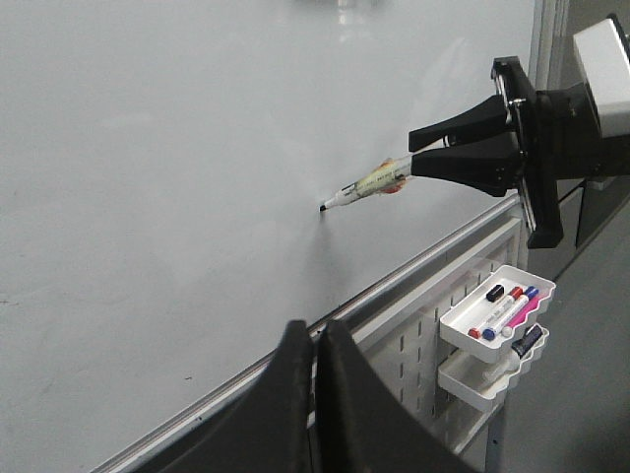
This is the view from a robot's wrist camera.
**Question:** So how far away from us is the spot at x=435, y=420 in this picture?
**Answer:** 73.4 centimeters.

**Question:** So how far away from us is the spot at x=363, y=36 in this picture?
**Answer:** 42.2 centimeters.

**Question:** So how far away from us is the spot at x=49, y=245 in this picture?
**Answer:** 27.5 centimeters.

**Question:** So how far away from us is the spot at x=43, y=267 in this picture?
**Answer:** 27.5 centimeters.

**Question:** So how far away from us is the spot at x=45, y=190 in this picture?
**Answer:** 26.7 centimeters.

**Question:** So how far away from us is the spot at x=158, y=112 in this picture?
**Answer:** 30.2 centimeters.

